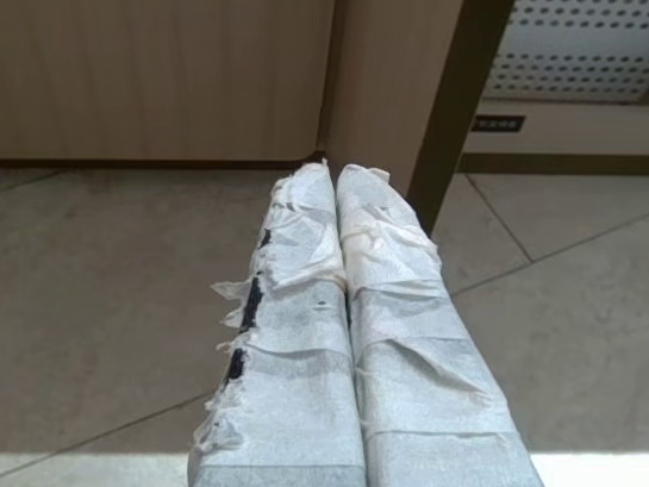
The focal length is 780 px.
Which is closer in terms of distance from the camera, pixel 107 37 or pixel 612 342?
pixel 107 37

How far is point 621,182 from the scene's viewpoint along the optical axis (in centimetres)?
99.2

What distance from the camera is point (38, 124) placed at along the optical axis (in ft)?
2.687

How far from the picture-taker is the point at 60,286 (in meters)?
0.830

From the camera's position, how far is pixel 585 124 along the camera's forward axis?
91.2 cm

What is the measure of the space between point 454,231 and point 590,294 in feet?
0.545

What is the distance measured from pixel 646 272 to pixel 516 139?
0.212 m

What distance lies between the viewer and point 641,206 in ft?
3.188

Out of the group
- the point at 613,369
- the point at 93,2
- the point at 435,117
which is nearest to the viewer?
the point at 435,117

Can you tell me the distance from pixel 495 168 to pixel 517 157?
2.9 centimetres

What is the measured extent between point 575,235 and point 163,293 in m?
0.486

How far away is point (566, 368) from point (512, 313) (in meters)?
0.080

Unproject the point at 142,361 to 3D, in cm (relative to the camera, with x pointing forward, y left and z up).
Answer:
(79.2, 19.0, -12.2)

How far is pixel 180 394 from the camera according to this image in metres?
0.777

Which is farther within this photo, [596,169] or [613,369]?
[596,169]

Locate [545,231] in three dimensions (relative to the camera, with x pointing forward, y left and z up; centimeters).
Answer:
(93.8, -26.0, 1.4)

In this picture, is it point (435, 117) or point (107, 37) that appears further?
point (107, 37)

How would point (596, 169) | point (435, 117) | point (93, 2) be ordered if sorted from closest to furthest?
point (435, 117)
point (93, 2)
point (596, 169)

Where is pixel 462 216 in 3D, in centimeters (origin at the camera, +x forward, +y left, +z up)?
(93.8, -16.3, 3.3)

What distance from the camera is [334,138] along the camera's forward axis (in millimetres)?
835

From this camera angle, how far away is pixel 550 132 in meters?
0.916

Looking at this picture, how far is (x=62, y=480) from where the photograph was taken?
71.5 centimetres

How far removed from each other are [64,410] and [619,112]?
68.6 cm
